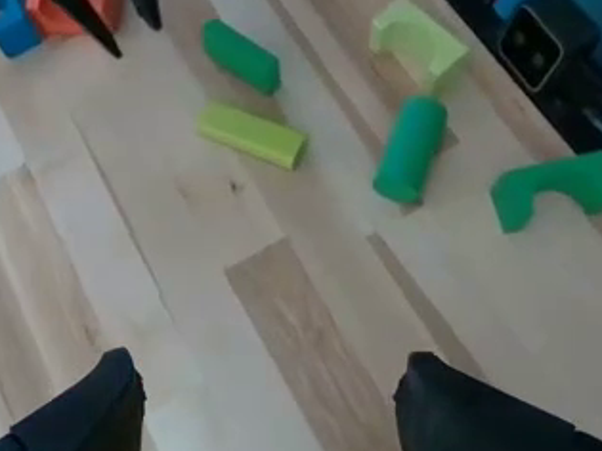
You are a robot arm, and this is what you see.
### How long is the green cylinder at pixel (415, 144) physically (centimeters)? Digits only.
6.6

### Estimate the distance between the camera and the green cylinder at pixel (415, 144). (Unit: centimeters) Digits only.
37.8

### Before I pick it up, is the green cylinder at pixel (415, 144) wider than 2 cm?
yes

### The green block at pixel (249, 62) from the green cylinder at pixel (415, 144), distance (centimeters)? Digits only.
12.3

